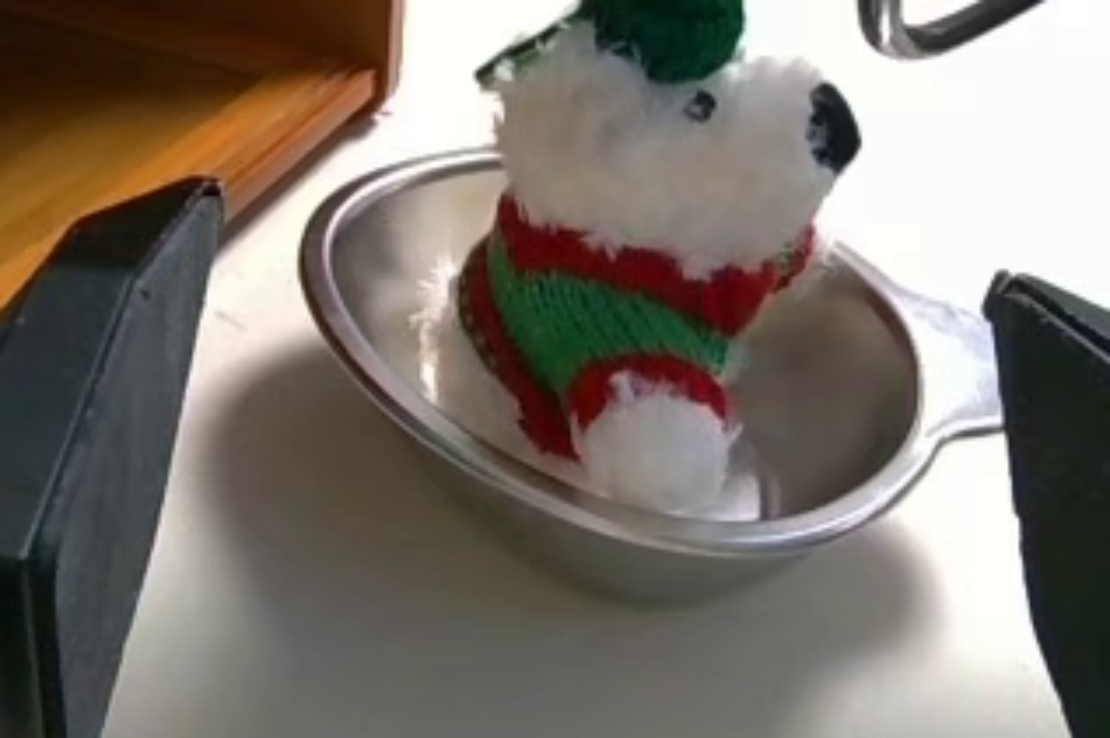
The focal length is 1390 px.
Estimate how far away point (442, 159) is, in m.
0.323
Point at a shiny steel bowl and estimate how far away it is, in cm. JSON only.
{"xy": [859, 375], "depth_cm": 29.8}
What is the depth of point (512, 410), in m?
0.268
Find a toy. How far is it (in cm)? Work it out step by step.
Position in the image: (674, 166)
Opposite edges: (498, 141), (808, 226)
Size in the image = √((808 − 498)² + (226 − 141)²) = 321 px
Real size ≈ 6.0 cm
Depth = focal length × real size ÷ size in the image = 1390 × 6.0 ÷ 321 = 26.0 cm
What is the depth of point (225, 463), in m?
0.292
